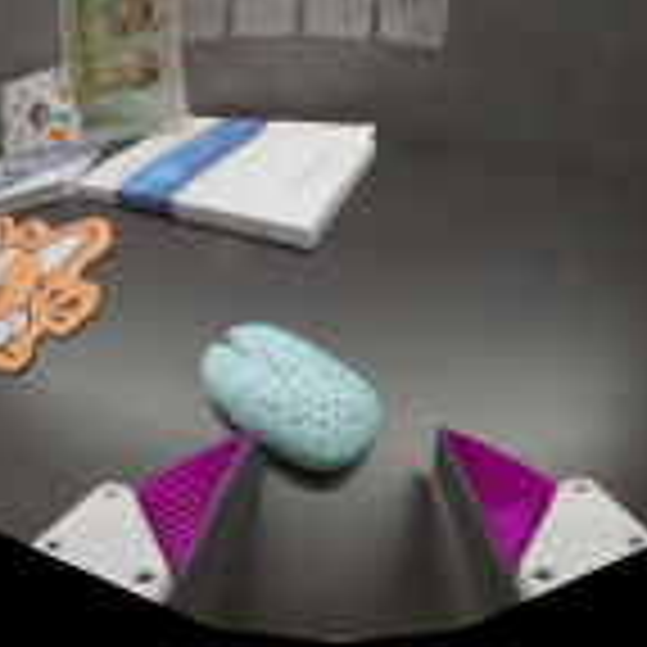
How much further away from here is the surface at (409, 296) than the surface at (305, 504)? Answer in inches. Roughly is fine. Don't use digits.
Four inches
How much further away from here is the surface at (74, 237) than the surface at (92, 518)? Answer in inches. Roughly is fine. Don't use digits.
Ten inches
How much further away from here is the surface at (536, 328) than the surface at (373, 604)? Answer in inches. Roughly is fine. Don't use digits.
Five inches
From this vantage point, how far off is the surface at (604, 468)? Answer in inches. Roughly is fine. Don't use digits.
Seven inches
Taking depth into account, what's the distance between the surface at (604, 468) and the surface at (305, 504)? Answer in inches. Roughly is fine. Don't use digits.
Seven inches
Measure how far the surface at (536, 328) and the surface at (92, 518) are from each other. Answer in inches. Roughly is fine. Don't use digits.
Twelve inches
